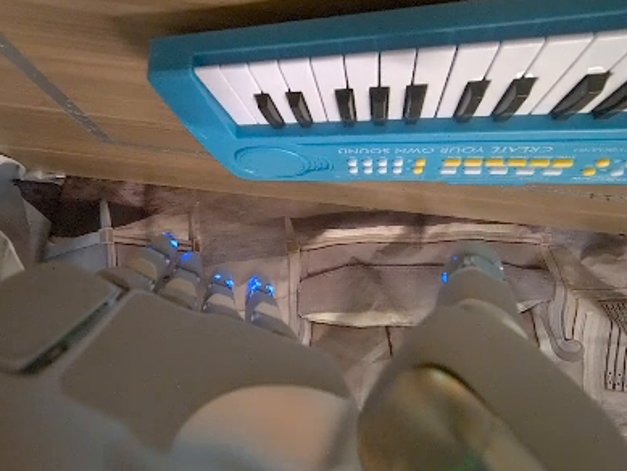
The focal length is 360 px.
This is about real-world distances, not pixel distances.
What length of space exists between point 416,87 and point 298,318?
1.826ft

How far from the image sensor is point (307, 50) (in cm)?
17.2

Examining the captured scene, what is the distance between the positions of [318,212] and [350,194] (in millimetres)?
97

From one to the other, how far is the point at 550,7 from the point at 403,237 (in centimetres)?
63.4

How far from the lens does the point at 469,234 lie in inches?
31.56

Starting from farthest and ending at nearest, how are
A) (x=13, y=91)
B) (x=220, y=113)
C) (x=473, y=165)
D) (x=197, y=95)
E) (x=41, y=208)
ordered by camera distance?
1. (x=41, y=208)
2. (x=13, y=91)
3. (x=473, y=165)
4. (x=220, y=113)
5. (x=197, y=95)

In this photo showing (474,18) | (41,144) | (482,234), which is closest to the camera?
(474,18)

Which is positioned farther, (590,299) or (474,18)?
(590,299)

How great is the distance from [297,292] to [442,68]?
1.768 feet

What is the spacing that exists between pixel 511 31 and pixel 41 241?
702mm

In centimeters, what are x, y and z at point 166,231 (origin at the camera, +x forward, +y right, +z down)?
(64.4, -28.0, -0.7)

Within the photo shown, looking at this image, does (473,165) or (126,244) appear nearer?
(473,165)

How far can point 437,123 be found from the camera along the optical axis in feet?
0.738

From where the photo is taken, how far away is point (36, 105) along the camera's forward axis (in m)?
0.315

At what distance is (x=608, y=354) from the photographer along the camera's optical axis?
814mm

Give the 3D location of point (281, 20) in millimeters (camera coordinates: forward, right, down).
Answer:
(191, -18, -107)

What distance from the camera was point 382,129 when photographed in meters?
0.230

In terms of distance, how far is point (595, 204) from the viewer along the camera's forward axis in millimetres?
587

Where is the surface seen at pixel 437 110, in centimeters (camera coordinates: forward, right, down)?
(21.7, 6.9, -6.7)

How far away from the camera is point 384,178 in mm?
298

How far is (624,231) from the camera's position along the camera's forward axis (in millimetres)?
800

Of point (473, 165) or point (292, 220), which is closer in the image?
point (473, 165)

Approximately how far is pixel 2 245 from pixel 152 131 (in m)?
0.431
